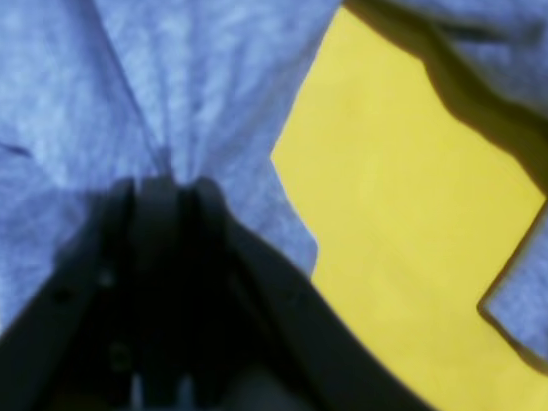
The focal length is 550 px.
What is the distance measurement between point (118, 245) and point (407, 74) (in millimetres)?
120

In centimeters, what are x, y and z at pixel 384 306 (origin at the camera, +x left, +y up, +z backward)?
(-3.7, -3.5, -19.8)

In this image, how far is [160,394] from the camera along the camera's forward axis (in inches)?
3.74

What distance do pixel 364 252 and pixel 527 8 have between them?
8.3 cm

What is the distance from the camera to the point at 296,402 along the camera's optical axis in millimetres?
70

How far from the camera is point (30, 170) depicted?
0.13m

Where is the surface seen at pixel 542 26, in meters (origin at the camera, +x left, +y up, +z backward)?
(-0.073, 0.049, -0.173)

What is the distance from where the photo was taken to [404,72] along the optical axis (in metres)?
0.18

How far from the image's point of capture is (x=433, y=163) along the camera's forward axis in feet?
0.63

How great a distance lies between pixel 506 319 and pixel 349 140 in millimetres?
89

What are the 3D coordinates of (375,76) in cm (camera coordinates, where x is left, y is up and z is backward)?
(-2.9, 3.9, -17.8)

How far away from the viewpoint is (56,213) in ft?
0.42

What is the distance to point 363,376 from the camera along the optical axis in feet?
0.23

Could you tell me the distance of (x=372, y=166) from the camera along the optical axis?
0.18 metres

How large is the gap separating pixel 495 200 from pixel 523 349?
2.37 inches

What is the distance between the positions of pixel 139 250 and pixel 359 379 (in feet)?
0.14

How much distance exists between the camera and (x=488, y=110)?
193 millimetres
